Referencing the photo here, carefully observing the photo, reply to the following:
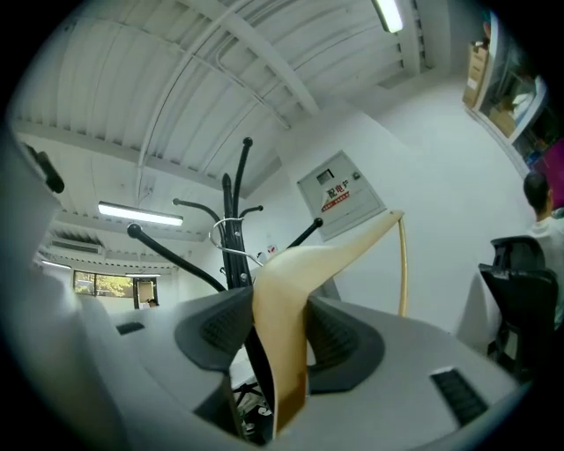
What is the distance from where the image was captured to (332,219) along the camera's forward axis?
3.041 ft

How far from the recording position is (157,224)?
2.166 m

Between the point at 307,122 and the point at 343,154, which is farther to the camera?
the point at 307,122

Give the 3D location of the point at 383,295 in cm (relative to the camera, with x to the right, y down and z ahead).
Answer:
(62.1, 43.0, 63.1)

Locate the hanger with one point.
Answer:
(285,290)

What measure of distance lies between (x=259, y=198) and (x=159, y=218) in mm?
1436

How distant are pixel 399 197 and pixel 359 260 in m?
0.478

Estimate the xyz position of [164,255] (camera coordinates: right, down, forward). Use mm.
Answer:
(-173, 47, 160)

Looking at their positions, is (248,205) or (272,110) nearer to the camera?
(272,110)

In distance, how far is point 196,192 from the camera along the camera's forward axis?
1.862 m

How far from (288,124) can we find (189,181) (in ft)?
4.580

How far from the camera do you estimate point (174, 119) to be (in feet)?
2.973

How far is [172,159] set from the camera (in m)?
1.266

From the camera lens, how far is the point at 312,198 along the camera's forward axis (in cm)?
106.0

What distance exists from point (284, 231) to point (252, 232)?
548mm

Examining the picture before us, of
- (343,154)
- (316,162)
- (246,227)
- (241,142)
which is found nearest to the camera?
(343,154)

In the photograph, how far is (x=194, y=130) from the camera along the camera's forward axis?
43.33 inches

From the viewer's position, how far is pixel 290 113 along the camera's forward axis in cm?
127.7
